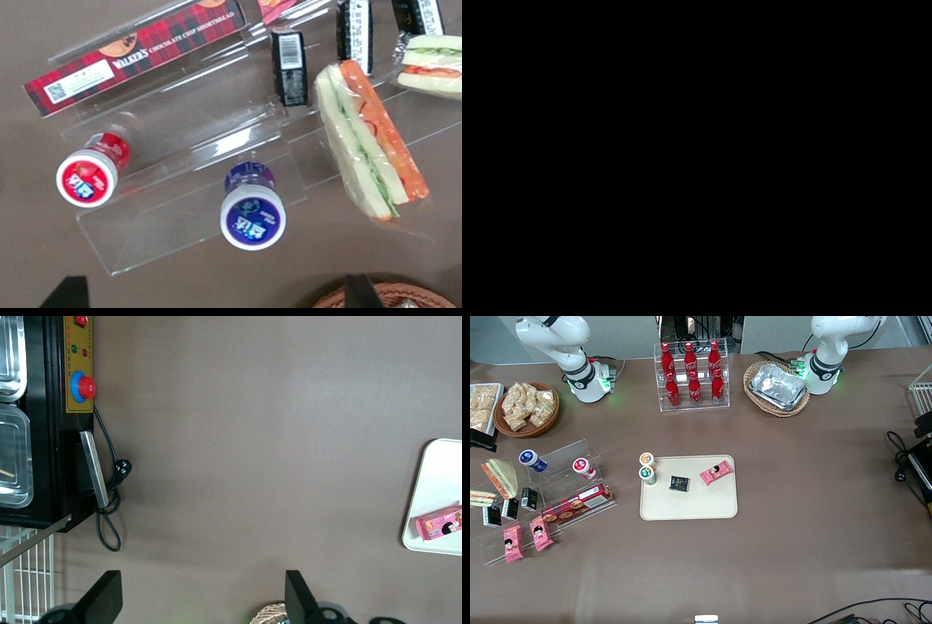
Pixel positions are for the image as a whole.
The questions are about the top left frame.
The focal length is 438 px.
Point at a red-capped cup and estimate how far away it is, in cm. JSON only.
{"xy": [88, 178], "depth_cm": 41.5}
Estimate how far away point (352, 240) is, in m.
0.634
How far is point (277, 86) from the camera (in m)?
0.439
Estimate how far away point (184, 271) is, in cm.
64.0
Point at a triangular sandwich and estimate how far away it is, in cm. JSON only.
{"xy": [369, 139], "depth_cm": 37.0}
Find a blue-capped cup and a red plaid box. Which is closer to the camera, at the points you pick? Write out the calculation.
Blue-capped cup: pixel (254, 209), depth ≈ 36.2 cm
Red plaid box: pixel (139, 51), depth ≈ 44.9 cm
Compare the depths: 36.2 < 44.9
Closer to the camera: blue-capped cup
